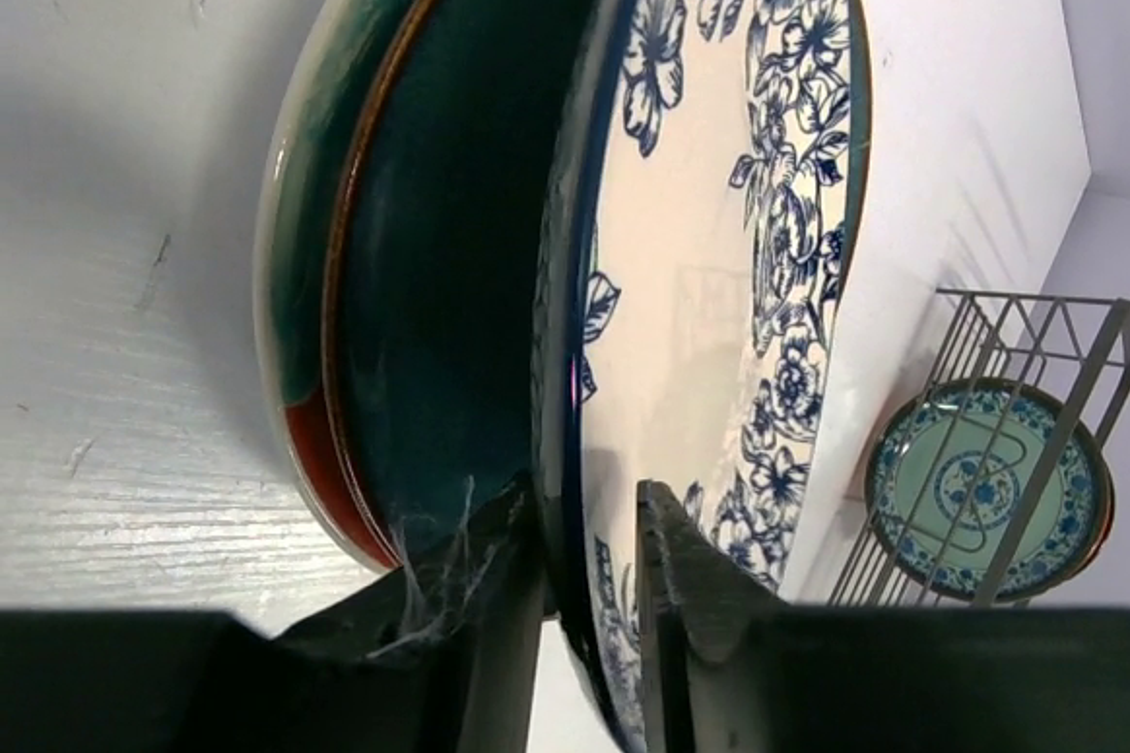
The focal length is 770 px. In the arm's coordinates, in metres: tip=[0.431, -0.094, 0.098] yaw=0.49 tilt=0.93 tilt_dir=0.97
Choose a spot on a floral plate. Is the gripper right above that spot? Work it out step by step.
Floral plate: at (696, 229)
Going straight down, the gripper lands at: (360, 374)
Error right in the picture ≈ 0.064 m
Error up in the picture ≈ 0.034 m
Picture right, in the arm's axes = (cos(yaw), sin(yaw)) = (cos(0.49), sin(0.49)) = (0.882, 0.471)
Picture up, in the arm's axes = (-sin(yaw), cos(yaw)) = (-0.471, 0.882)
Move = error right × picture right + error up × picture up = 0.064 × (0.882, 0.471) + 0.034 × (-0.471, 0.882) = (0.040, 0.060) m
Goal = tip + move = (0.431, -0.094) + (0.040, 0.060) = (0.471, -0.034) m
Length of the move = √(0.040² + 0.060²) = 0.072 m
Lined up (within 0.02 m)? 0.072 ≥ 0.02, so no
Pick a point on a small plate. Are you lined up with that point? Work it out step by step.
Small plate: at (934, 443)
Going straight down, the gripper lands at: (360, 374)
Error right in the picture ≈ 0.387 m
Error up in the picture ≈ -0.182 m
Picture right, in the arm's axes = (cos(yaw), sin(yaw)) = (cos(0.49), sin(0.49)) = (0.882, 0.471)
Picture up, in the arm's axes = (-sin(yaw), cos(yaw)) = (-0.471, 0.882)
Move = error right × picture right + error up × picture up = 0.387 × (0.882, 0.471) + (-0.182) × (-0.471, 0.882) = (0.427, 0.022) m
Goal = tip + move = (0.431, -0.094) + (0.427, 0.022) = (0.858, -0.072) m
Length of the move = √(0.427² + 0.022²) = 0.428 m
Lined up (within 0.02 m)? 0.428 ≥ 0.02, so no
